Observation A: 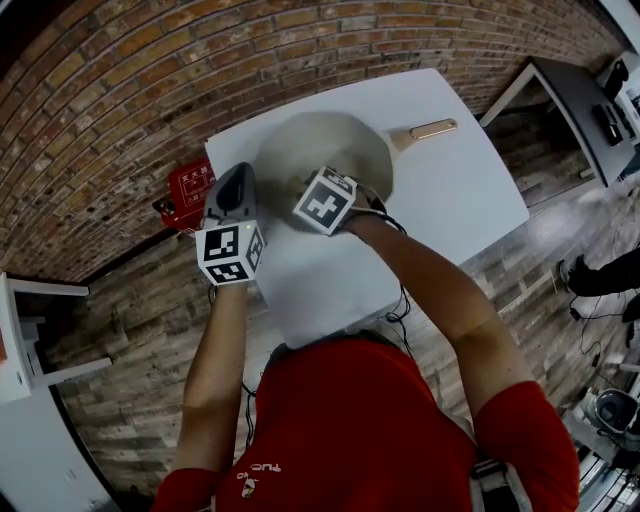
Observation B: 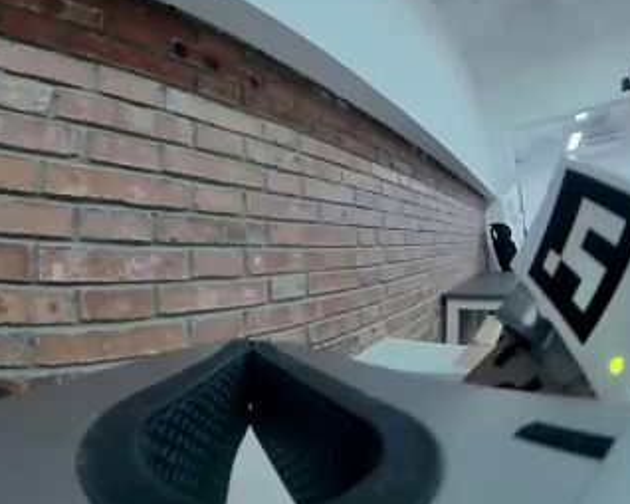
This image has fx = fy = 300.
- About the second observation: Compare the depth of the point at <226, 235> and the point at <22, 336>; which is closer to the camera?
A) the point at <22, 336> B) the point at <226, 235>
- A) the point at <22, 336>
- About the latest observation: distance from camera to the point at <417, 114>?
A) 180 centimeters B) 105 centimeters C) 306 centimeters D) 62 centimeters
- B) 105 centimeters
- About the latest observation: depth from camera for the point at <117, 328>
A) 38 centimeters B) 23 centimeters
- A) 38 centimeters
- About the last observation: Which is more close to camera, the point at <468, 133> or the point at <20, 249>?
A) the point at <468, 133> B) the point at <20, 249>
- B) the point at <20, 249>
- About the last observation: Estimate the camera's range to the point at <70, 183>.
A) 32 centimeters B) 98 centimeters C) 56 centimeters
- A) 32 centimeters
